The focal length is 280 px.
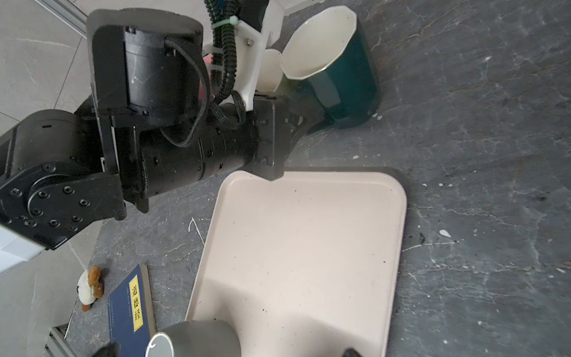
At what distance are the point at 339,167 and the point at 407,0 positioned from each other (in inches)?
8.80

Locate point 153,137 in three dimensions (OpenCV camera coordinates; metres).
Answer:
(-0.094, -0.027, 0.189)

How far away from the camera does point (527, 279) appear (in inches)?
10.61

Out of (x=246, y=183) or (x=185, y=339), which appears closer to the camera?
(x=185, y=339)

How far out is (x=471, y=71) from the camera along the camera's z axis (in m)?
0.351

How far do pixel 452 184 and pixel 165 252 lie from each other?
0.443 meters

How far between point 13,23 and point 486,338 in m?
0.945

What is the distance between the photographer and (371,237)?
333 millimetres

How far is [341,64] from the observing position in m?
0.308

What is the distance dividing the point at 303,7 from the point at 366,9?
4.95 inches

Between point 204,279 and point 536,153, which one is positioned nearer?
point 536,153

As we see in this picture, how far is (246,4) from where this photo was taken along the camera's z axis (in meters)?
0.232

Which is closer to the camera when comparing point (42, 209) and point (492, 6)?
point (42, 209)

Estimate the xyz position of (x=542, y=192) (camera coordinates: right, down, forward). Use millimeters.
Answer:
(210, 13, 287)

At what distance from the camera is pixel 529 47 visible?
334mm

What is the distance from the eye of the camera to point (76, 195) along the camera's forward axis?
155mm

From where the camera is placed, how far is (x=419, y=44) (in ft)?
1.286

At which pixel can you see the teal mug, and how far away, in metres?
[349,76], 0.322 metres
